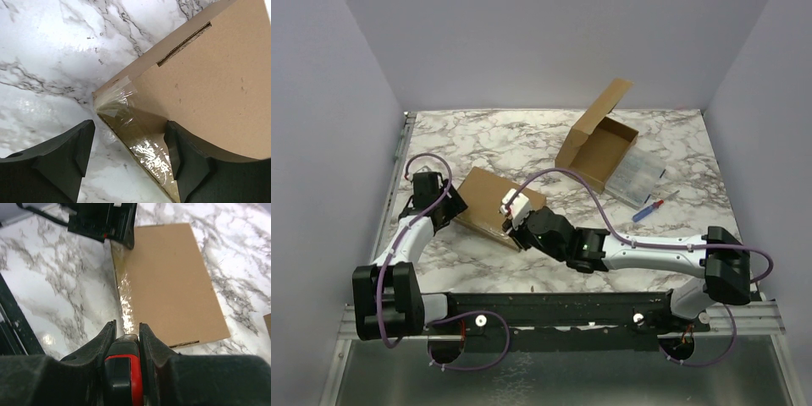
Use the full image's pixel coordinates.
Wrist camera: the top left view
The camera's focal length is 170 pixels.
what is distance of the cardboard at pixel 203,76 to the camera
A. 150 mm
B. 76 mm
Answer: A
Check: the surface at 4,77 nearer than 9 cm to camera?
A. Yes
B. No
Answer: B
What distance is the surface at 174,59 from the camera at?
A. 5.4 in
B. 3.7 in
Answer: A
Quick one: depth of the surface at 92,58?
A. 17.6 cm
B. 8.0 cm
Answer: A
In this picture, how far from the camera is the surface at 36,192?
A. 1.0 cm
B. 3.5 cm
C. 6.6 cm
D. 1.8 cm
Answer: C
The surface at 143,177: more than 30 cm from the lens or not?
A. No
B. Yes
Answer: A
